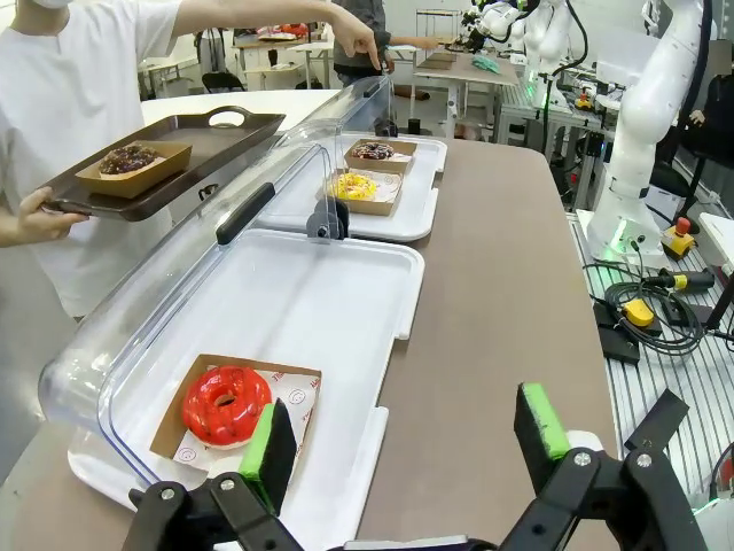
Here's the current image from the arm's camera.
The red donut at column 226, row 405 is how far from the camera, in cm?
37.5

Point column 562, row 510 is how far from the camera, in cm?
7.2

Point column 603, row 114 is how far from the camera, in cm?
208.6

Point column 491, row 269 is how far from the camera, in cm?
60.7

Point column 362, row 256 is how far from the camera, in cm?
60.7

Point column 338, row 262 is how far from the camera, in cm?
60.4

